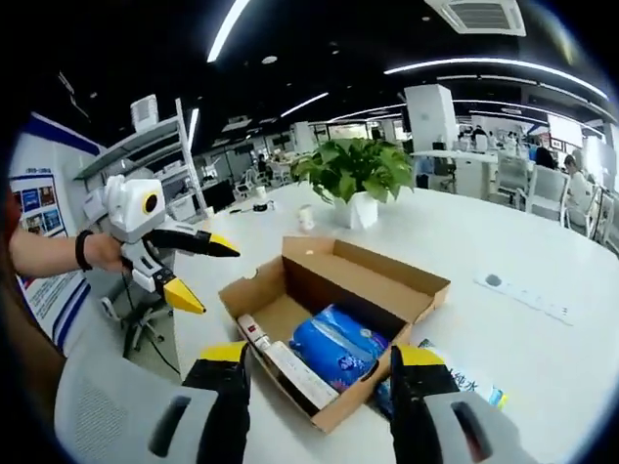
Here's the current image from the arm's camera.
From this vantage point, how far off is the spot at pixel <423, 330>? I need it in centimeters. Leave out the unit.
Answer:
26.8
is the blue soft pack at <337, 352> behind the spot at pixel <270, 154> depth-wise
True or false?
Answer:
false
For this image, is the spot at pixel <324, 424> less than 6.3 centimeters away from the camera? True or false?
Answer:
false
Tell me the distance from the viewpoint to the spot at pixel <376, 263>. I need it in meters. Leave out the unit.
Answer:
0.414
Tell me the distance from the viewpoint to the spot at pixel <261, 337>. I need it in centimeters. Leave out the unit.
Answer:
30.2
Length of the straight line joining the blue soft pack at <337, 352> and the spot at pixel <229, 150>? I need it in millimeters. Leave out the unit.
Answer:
6675
